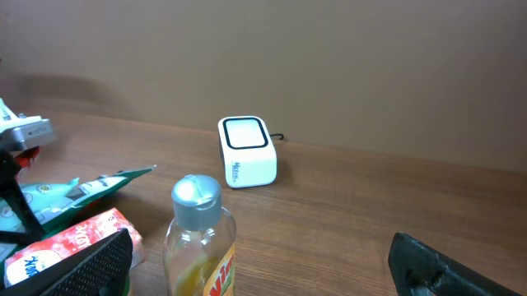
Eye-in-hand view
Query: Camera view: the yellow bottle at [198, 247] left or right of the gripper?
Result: left
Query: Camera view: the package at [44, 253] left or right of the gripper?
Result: left
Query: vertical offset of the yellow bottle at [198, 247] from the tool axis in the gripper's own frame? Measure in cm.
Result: down by 6.1 cm
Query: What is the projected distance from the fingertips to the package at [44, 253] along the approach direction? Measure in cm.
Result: roughly 6.3 cm
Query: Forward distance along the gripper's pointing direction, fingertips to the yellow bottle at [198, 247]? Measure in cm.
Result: roughly 5.9 cm
